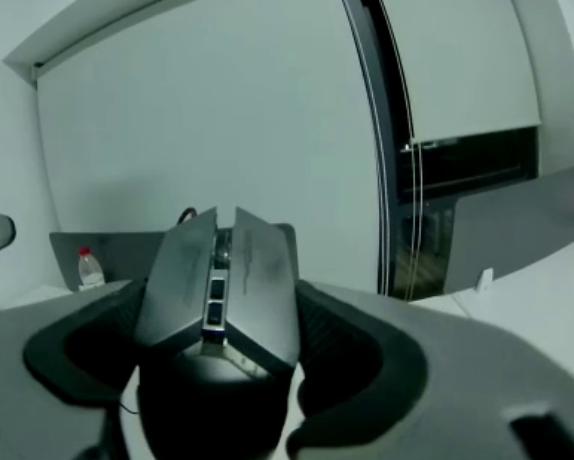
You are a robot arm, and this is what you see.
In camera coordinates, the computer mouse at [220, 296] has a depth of 10.1 centimetres.
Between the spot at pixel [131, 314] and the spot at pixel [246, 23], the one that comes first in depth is the spot at pixel [131, 314].
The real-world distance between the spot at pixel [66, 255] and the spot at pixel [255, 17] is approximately 97.5 centimetres.
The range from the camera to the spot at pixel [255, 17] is 45.0 centimetres.
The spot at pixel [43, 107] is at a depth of 47.3 centimetres.
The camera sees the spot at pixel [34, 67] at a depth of 38.8 centimetres.
